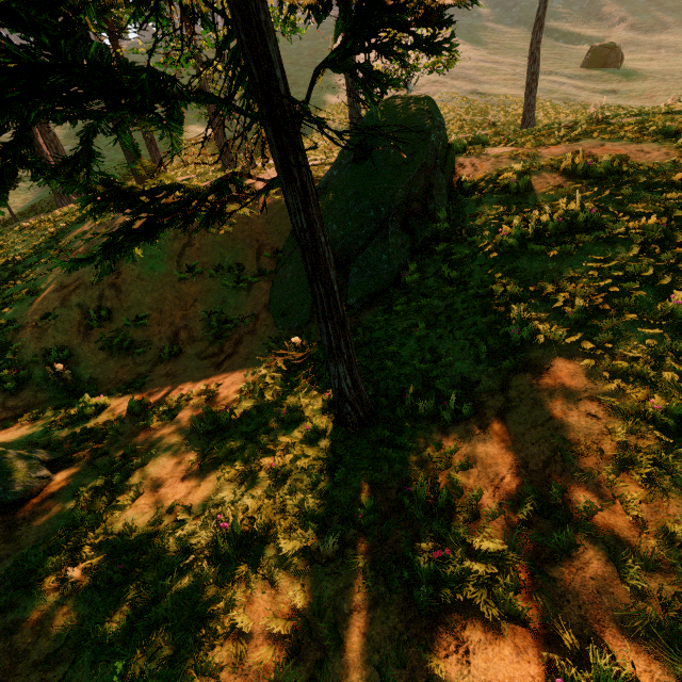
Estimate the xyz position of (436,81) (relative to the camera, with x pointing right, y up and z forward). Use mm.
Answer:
(9361, 25468, 33469)

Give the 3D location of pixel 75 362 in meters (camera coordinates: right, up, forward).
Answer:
(-7.38, -0.61, 9.46)

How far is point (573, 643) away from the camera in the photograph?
2.61 meters

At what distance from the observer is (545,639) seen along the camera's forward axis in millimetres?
2770

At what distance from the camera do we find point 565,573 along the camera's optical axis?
311cm

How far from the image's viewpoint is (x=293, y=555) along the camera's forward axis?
3.88 meters

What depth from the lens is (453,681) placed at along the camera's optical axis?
2684 millimetres

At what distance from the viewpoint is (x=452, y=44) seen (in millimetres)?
4301

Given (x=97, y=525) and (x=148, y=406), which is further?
(x=148, y=406)

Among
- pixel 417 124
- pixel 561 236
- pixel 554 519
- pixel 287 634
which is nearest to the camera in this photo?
pixel 287 634

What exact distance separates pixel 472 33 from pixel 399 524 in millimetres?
88619

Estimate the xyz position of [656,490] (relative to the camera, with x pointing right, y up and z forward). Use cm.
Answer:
(319, -151, 344)

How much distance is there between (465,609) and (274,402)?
15.1 ft

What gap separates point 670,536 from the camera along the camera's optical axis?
314 centimetres

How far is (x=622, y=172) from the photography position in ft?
25.1

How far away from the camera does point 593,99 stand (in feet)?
96.7

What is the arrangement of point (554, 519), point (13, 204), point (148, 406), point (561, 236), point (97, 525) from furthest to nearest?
point (13, 204), point (148, 406), point (561, 236), point (97, 525), point (554, 519)

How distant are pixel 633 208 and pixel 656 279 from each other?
210 cm

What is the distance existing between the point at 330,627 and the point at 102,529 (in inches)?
133

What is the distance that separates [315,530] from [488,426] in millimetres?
2723

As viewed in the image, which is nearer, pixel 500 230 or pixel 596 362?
pixel 596 362

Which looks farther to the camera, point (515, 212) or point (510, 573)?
point (515, 212)

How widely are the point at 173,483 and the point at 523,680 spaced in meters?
4.81
